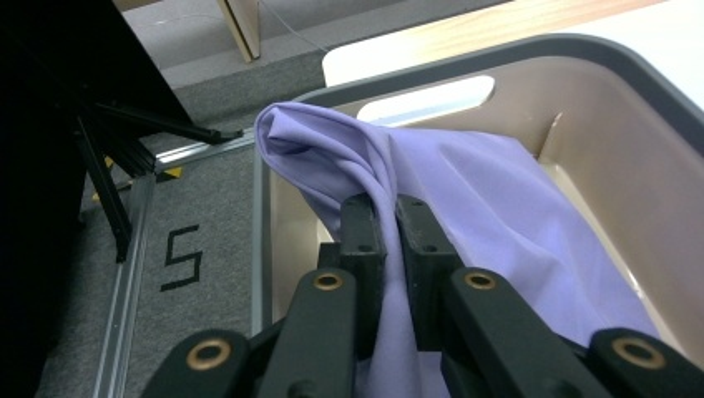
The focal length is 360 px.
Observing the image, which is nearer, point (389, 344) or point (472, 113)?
point (389, 344)

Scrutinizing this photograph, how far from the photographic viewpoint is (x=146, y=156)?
1.28m

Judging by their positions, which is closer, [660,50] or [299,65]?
[660,50]

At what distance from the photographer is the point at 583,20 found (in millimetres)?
361

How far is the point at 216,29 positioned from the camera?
73.60 inches

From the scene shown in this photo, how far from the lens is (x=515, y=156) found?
206 millimetres

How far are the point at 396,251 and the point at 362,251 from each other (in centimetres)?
1.3

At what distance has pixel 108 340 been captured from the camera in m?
0.96

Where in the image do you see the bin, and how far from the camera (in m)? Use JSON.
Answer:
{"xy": [598, 156], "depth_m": 0.204}

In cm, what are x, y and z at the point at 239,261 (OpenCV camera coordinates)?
(-32.3, 17.9, 104.6)

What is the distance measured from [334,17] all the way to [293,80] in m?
0.48

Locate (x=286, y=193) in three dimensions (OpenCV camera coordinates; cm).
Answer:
(-3.5, -0.4, 19.7)

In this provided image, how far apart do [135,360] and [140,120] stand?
72.3 centimetres

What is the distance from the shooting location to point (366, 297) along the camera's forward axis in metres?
0.08

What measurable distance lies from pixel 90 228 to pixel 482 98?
4.543ft

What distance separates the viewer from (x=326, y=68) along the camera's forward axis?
1.304ft

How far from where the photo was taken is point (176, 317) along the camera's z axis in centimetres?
98.0

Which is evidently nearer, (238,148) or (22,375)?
(22,375)
